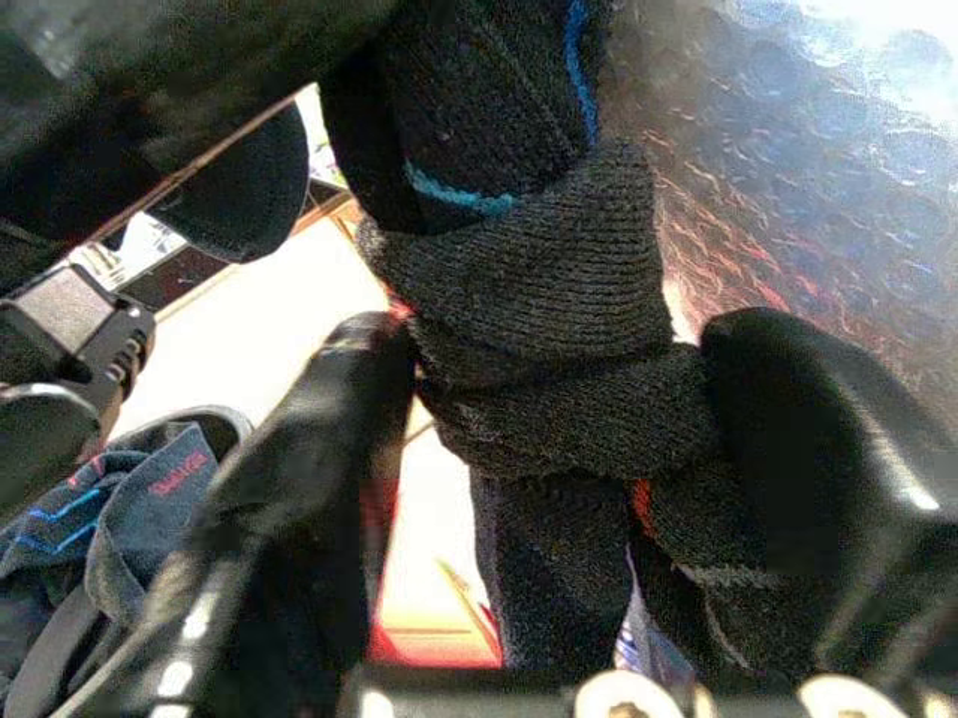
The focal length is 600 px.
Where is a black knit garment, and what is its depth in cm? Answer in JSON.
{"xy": [511, 232], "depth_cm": 7.4}
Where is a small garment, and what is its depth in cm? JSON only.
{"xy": [78, 531], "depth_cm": 36.8}
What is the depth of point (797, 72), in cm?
7.9
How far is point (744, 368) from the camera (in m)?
0.081
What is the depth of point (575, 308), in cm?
7.6
